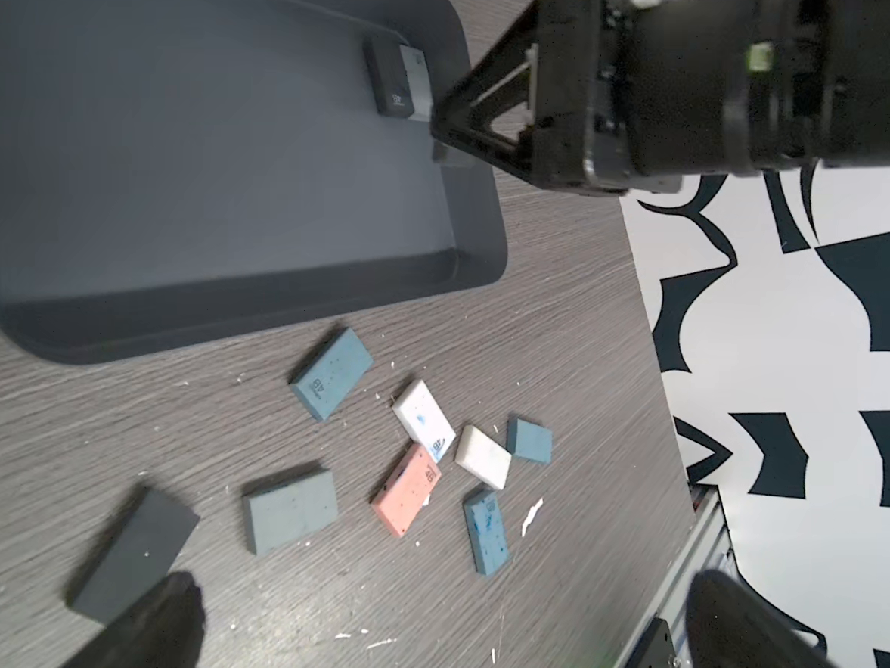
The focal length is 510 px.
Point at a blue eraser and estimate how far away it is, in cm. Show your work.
Position in the image: (324, 385)
Endpoints: (304, 405), (363, 346)
Size in pixels = sqrt((363 - 304)^2 + (405 - 346)^2) = 83 px
Real size ≈ 4.6 cm
Depth = focal length * real size / size in pixels = 510 * 4.6 / 83 = 28.3 cm
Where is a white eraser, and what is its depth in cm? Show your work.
Position in the image: (414, 407)
Endpoints: (404, 390), (445, 451)
Size in pixels = sqrt((445 - 404)^2 + (451 - 390)^2) = 73 px
Real size ≈ 4.8 cm
Depth = focal length * real size / size in pixels = 510 * 4.8 / 73 = 33.5 cm
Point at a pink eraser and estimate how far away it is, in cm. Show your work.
Position in the image: (414, 476)
Endpoints: (385, 524), (429, 455)
Size in pixels = sqrt((429 - 385)^2 + (524 - 455)^2) = 82 px
Real size ≈ 4.6 cm
Depth = focal length * real size / size in pixels = 510 * 4.6 / 82 = 28.6 cm
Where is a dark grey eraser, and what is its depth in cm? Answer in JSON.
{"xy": [142, 552], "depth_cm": 20.1}
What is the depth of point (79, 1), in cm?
22.0
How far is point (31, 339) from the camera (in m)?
0.190
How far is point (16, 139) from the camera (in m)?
0.197
